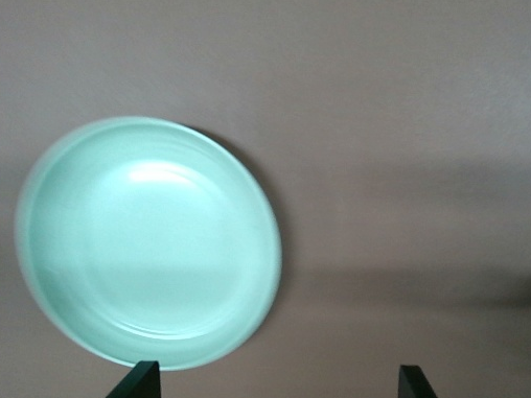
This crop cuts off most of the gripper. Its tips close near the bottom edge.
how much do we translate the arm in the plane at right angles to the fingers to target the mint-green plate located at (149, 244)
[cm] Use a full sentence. To line the gripper up with the mint-green plate located at (149, 244), it should move 11.7 centimetres to the left and 3.9 centimetres up.
